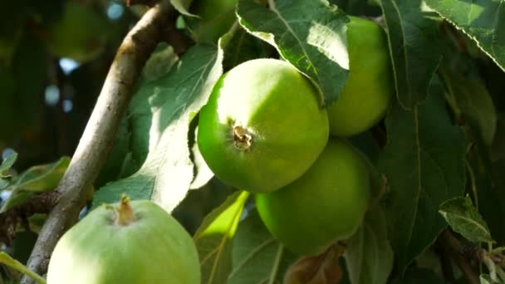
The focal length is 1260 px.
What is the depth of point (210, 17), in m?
0.686
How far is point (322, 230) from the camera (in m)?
0.652
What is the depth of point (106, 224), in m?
0.524
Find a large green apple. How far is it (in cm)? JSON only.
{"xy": [262, 125], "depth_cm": 57.3}
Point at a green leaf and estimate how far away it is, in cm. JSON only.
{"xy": [420, 172], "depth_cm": 66.5}
